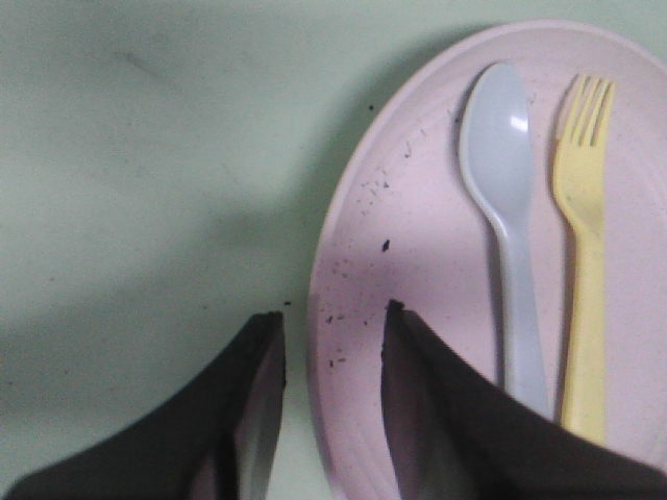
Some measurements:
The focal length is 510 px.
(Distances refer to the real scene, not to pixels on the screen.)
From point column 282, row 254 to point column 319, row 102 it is five centimetres.
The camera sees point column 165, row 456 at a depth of six centimetres.
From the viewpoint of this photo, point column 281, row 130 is sixteen centimetres away.
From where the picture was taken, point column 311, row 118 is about sixteen centimetres away.
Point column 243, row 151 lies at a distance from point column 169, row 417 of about nine centimetres.
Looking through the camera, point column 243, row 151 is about fifteen centimetres away.
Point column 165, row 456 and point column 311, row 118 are twelve centimetres apart.
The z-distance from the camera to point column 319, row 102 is sixteen centimetres.
